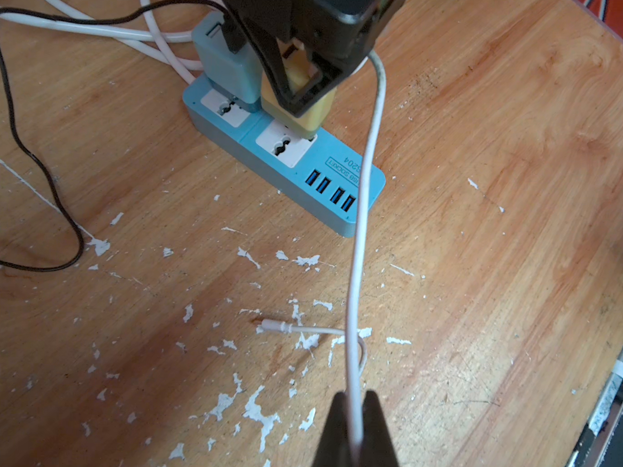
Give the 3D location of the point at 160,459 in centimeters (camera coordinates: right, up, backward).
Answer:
(-9.1, -13.0, -20.2)

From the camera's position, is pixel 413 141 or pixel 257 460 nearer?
pixel 257 460

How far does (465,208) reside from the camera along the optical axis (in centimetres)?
25.5

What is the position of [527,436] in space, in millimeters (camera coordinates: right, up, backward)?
(161, -142, -206)

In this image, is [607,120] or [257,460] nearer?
[257,460]

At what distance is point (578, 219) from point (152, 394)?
0.372m

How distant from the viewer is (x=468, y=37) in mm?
313

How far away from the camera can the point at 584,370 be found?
219 millimetres

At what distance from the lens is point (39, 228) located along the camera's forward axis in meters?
0.240

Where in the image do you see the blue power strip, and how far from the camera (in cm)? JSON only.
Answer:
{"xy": [290, 170], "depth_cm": 22.6}

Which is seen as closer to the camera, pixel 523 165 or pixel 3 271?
pixel 3 271

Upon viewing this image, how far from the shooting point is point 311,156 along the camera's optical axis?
229 mm

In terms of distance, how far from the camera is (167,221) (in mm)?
244

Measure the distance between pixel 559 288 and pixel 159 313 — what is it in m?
0.318

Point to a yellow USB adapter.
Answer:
(319, 115)

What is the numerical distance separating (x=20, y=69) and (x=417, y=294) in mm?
354

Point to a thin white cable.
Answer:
[362, 207]

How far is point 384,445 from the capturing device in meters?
0.070

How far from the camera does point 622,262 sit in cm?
24.4

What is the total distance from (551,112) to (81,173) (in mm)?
428
